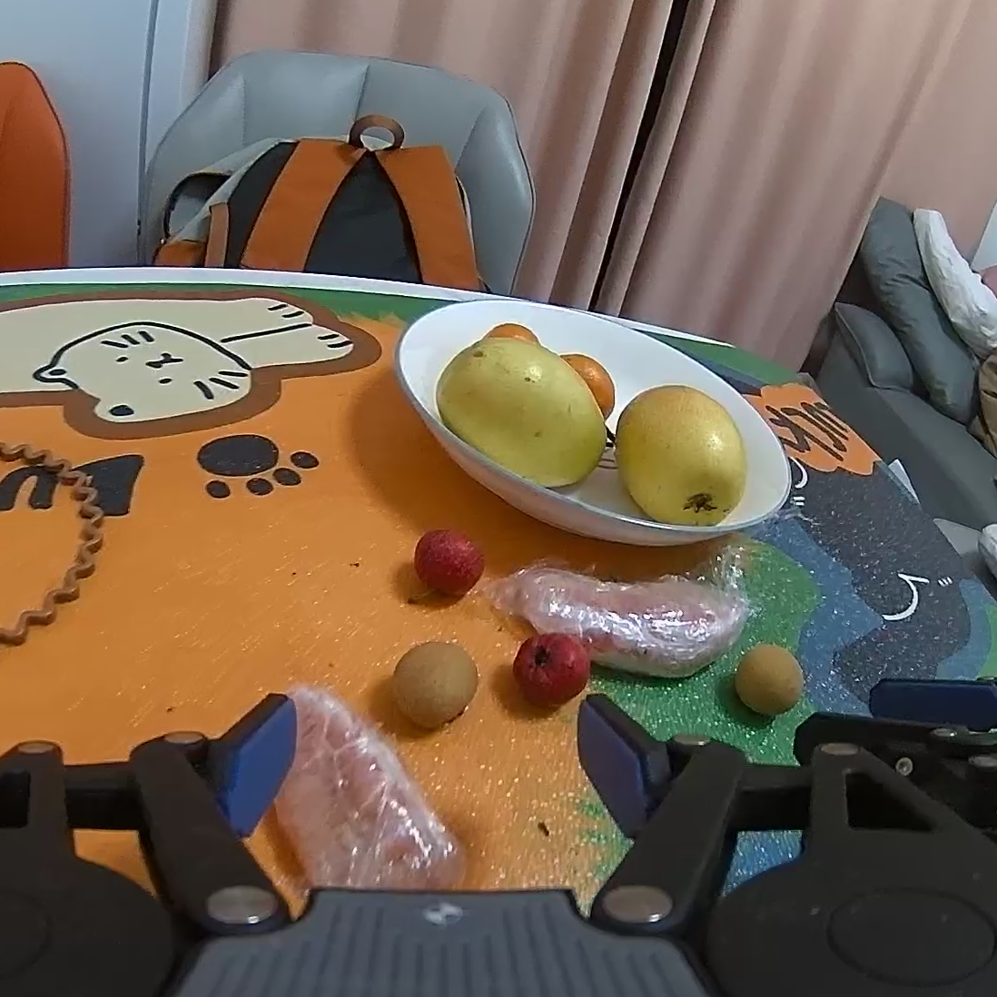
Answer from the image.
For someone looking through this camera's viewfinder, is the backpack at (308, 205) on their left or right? Left.
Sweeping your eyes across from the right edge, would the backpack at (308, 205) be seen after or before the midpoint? After.
